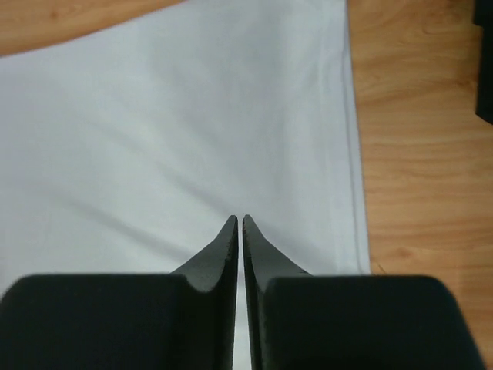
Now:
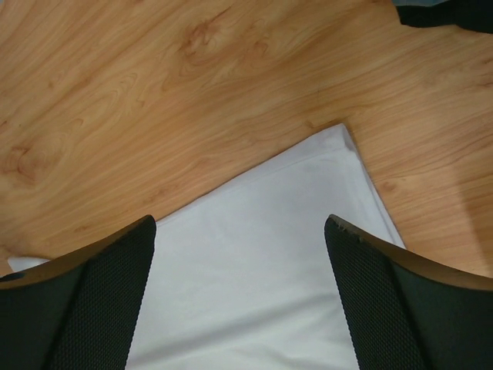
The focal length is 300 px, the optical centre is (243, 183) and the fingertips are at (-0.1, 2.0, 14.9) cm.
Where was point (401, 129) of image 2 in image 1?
[434, 206]
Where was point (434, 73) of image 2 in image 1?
[481, 167]
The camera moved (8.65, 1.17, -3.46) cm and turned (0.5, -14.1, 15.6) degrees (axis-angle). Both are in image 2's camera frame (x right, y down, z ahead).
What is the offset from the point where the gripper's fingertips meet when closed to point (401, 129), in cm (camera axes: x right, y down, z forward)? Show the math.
In image 1: (434, 206)
Lens distortion: small
With the camera's turn undone = (434, 206) rotated by (-0.5, 14.1, -15.6) degrees = (558, 138)
Shift in x = 558 - 401 = 157 px
Pixels from centre = 558 - 243 = 315 px
Depth = (focal length * move right - pixels from centre * move ahead) / shift = (300 * 8.65 - 315 * (-3.46)) / 157 = (2595 - (-1089.9)) / 157 = 3684.9 / 157 = 23.5 cm
Right of the camera ≈ 12.6 cm
Down from the camera ≈ -4.3 cm
Offset = (right, down, depth) - fingertips = (12.6, -4.3, 23.5) - (-0.1, 2.0, 14.9) = (12.7, -6.3, 8.6) cm
If I closed now, would that point be between the fingertips? no
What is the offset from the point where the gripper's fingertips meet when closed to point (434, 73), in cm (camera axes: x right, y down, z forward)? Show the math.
In image 1: (481, 167)
Lens distortion: small
With the camera's turn undone = (481, 167) rotated by (-0.5, 14.1, -15.6) degrees = (614, 73)
Shift in x = 614 - 434 = 180 px
Pixels from centre = 614 - 243 = 371 px
Depth = (focal length * move right - pixels from centre * move ahead) / shift = (300 * 8.65 - 371 * (-3.46)) / 180 = (2595 - (-1283.66)) / 180 = 3878.66 / 180 = 21.5 cm
Right of the camera ≈ 13.9 cm
Down from the camera ≈ -8.1 cm
Offset = (right, down, depth) - fingertips = (13.9, -8.1, 21.5) - (-0.1, 2.0, 14.9) = (14.0, -10.1, 6.6) cm
If I closed now, would that point be between the fingertips? no
